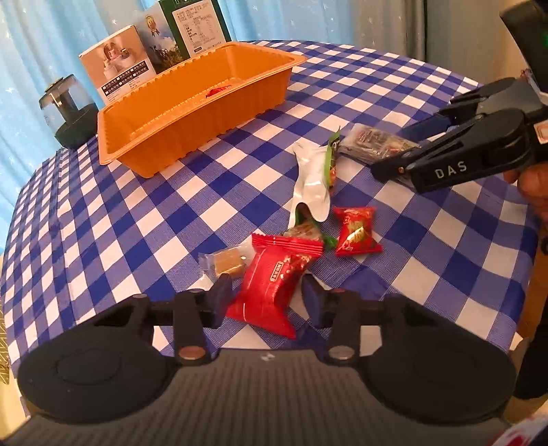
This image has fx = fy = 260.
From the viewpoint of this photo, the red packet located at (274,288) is 5.5in away.
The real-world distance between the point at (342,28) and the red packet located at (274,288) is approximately 45.8in.
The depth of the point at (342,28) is 33.6in.
